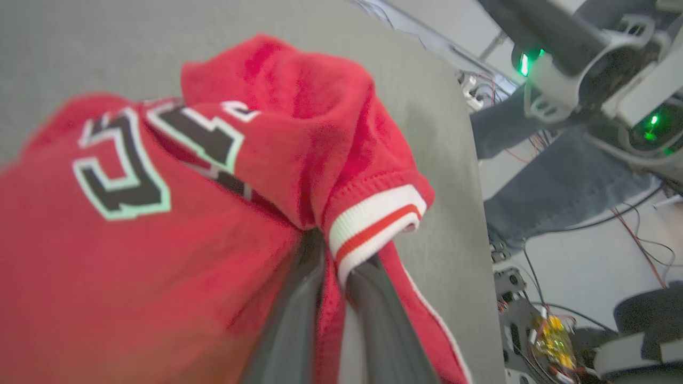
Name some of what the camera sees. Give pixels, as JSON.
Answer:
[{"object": "striped cuff", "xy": [373, 224]}]

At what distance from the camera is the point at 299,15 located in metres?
0.28

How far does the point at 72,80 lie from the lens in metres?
0.15

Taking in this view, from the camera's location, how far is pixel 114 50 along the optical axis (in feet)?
0.56

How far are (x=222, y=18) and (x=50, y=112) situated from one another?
154 millimetres

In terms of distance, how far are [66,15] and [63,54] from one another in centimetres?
5.0

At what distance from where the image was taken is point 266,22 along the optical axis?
25.1 centimetres

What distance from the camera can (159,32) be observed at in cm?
19.4

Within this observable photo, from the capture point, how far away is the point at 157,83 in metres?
0.17

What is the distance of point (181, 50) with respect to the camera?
19.0 cm

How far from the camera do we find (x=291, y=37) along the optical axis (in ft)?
0.83

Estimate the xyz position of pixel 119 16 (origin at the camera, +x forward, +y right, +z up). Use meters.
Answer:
(0.192, -0.169, 0.129)

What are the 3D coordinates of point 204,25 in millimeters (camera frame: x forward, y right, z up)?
(215, -113, 133)

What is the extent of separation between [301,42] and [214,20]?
7.9 cm

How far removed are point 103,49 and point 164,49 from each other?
3.7 cm
